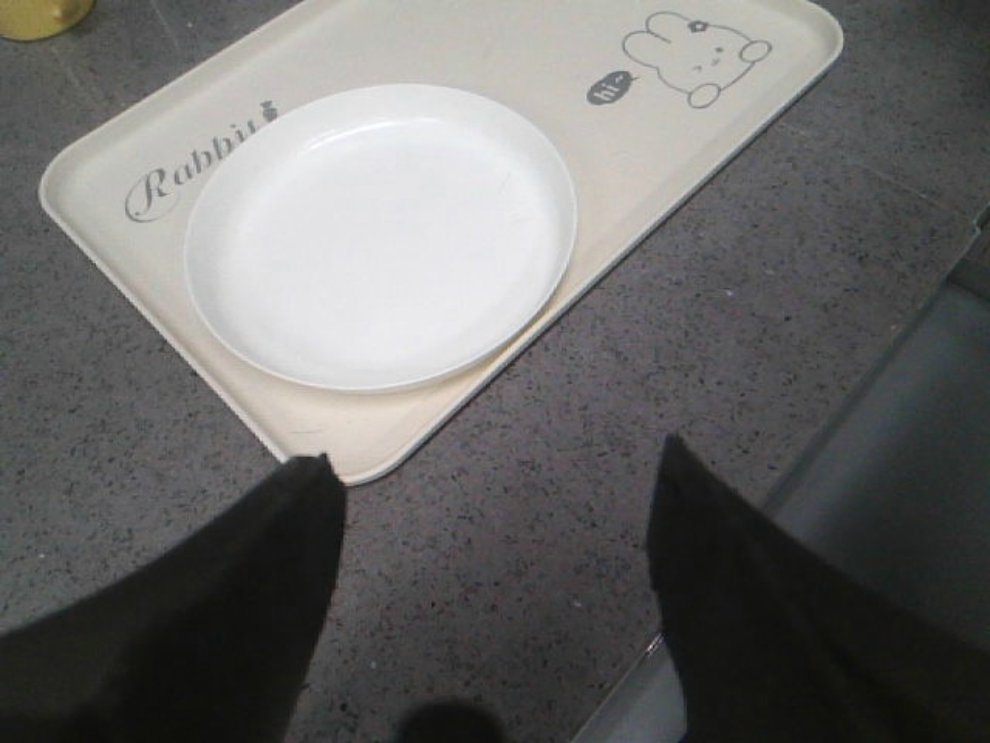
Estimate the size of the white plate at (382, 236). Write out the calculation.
True span ≈ 18.3 cm
Edge pixels: (186, 238), (574, 238)
Span in the image = 574 − 186 = 388 px
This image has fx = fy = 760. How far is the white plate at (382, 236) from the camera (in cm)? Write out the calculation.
Depth = focal length × true span ÷ span in the image = 760 × 18.3 ÷ 388 = 35.8 cm
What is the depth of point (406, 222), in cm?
37.6
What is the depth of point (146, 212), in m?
0.40
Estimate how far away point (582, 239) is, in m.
0.36
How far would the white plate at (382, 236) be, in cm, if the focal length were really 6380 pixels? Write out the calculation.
Depth = focal length × true span ÷ span in the image = 6380 × 18.3 ÷ 388 = 300.9 cm
